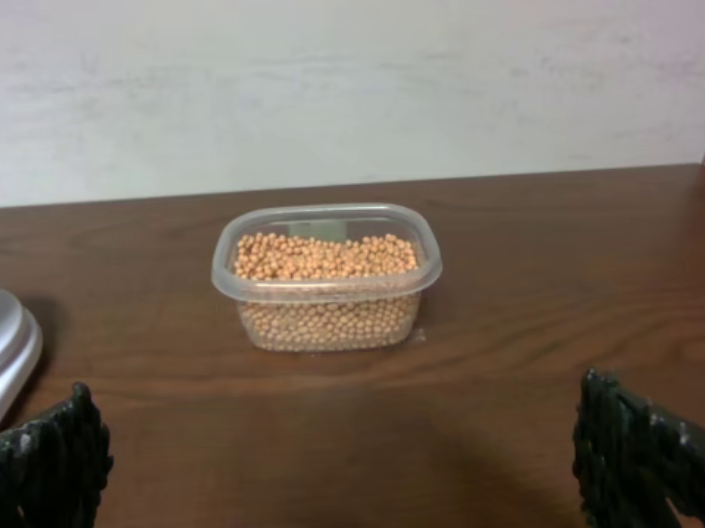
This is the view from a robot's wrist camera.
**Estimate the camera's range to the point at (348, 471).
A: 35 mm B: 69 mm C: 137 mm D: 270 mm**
D

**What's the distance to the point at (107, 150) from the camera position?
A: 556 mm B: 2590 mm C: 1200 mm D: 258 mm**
A

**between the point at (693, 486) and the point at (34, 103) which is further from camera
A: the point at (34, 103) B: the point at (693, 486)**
A

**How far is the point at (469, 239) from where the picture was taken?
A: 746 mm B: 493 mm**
B

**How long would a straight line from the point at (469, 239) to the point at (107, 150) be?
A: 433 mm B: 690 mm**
A

